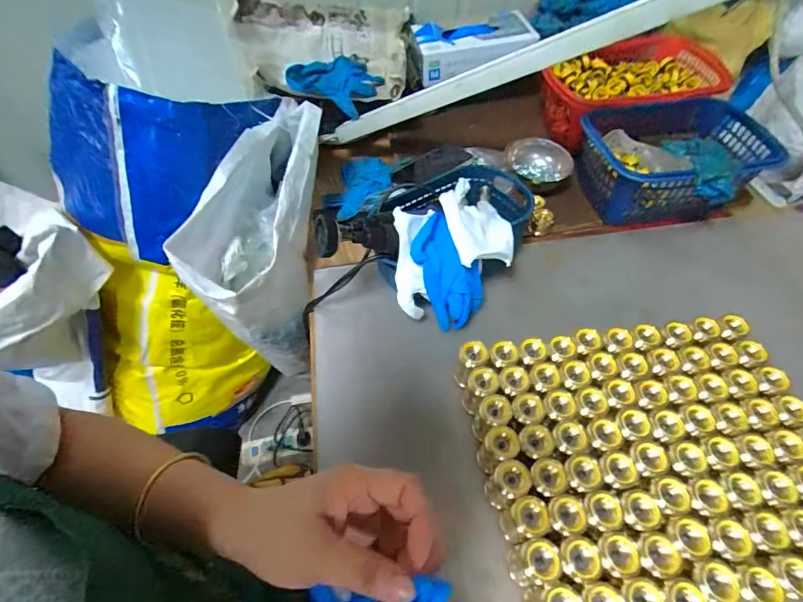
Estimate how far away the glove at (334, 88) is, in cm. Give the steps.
Edges: (296, 63), (372, 98)
Physical size ≈ 16.3 cm
Size in pixels = √((372 - 296)² + (98 - 63)²) = 84 px
Focal length ≈ 400 px
Distance = focal length × physical size / size in pixels = 400 × 16.3 / 84 = 77.6 cm
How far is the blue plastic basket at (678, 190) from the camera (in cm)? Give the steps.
Edges: (576, 175), (787, 151)
Physical size ≈ 32.8 cm
Size in pixels = √((787 - 576)² + (175 - 151)²) = 212 px
Distance = focal length × physical size / size in pixels = 400 × 32.8 / 212 = 61.9 cm
